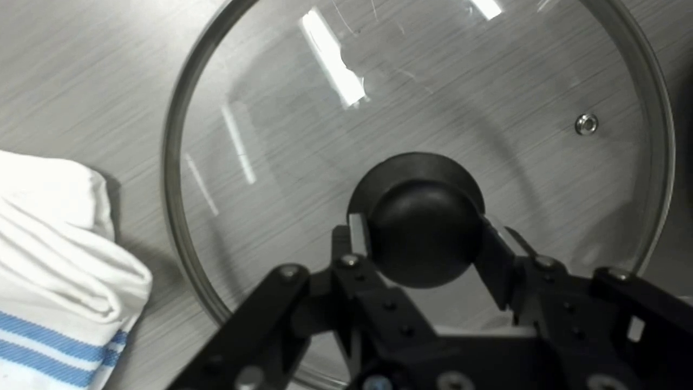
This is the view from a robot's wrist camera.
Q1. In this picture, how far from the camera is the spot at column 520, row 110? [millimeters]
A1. 247 mm.

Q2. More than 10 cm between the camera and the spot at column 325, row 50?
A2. Yes.

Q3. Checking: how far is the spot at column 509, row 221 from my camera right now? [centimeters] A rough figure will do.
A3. 26 cm.

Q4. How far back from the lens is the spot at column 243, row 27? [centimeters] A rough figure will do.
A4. 23 cm.

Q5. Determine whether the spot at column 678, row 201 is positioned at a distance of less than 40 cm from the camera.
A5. Yes.

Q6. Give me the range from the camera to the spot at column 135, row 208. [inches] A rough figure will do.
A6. 10 in.

